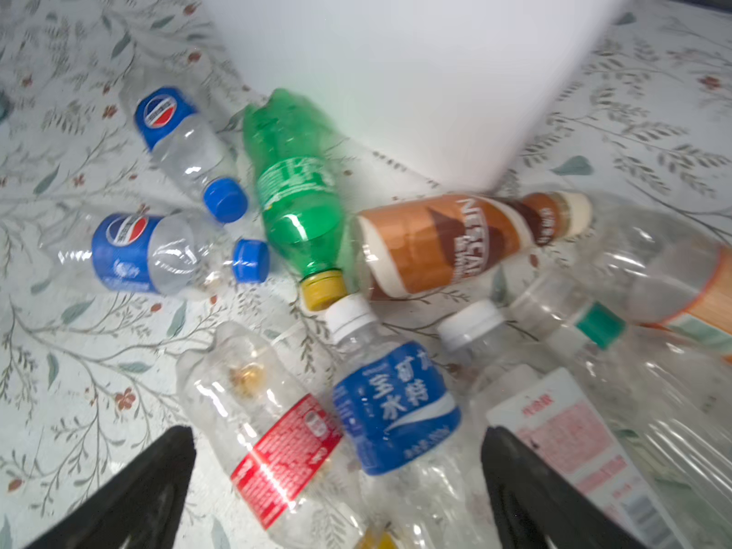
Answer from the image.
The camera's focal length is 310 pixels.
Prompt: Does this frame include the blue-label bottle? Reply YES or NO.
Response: YES

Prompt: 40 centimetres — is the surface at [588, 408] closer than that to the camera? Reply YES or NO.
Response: YES

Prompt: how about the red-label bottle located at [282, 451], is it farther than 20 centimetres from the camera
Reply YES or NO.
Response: NO

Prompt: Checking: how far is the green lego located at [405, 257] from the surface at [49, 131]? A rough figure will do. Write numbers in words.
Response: not found

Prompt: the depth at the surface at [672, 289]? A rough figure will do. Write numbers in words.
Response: nineteen centimetres

